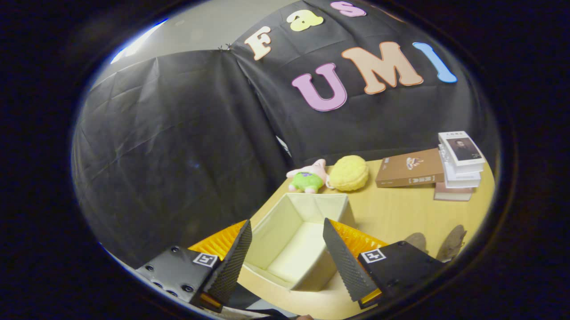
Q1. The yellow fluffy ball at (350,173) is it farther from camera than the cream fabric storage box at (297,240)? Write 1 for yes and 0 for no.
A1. 1

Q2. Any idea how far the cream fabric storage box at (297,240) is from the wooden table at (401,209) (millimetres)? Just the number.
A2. 343

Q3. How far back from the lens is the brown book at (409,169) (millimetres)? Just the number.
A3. 379

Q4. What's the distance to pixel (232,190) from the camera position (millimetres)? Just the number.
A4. 759

